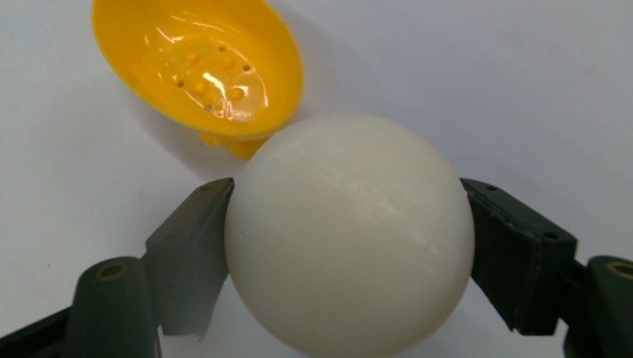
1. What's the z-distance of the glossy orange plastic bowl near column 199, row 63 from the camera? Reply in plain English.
Somewhere near 17.6 cm.
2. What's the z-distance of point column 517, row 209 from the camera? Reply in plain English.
Somewhere near 7.8 cm.
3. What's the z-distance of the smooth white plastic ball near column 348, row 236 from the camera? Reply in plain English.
Somewhere near 7.1 cm.
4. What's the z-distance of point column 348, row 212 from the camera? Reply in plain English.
Somewhere near 7.2 cm.
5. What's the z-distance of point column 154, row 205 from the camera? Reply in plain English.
Somewhere near 19.2 cm.
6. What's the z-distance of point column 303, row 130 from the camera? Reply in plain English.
Somewhere near 8.1 cm.
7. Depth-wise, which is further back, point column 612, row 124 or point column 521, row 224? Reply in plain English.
Probably point column 612, row 124.
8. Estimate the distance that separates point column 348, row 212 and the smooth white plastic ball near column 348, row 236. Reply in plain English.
Around 0.5 cm, point to point.
